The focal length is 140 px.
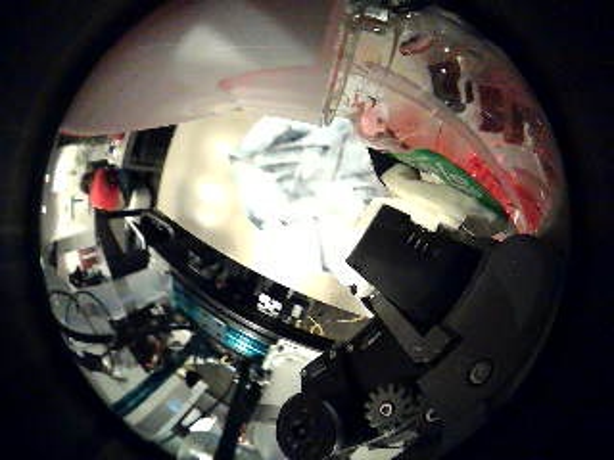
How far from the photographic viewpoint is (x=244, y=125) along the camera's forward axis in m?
0.271

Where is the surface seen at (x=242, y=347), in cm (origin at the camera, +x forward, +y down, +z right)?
(28.8, 31.7, -16.5)

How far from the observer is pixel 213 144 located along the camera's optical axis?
0.290 m

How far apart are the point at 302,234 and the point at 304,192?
0.256ft

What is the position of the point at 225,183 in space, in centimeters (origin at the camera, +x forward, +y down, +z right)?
(29.1, -9.7, -17.9)

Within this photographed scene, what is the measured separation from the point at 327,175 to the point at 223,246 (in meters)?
0.273

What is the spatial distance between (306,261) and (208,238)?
0.810 feet

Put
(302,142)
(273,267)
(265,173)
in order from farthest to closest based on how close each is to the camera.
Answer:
(273,267), (265,173), (302,142)

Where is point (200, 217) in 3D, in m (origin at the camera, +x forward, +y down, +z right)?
(0.315, -0.023, -0.264)

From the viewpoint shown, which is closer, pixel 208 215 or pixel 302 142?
pixel 302 142

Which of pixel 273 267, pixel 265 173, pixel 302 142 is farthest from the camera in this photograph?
pixel 273 267

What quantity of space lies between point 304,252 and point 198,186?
30.9 centimetres

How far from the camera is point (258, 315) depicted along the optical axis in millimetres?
293

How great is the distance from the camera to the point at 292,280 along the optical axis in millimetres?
287

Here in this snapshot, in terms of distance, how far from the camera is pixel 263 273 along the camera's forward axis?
0.296 m

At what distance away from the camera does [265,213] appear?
278mm

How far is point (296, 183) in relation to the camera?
223 mm

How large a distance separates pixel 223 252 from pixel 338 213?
0.885ft

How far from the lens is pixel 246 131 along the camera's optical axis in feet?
0.891

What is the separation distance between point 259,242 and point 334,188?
18.0 centimetres

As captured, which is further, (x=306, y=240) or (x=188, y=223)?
(x=188, y=223)

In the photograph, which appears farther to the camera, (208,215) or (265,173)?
(208,215)

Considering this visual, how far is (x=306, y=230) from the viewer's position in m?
0.266
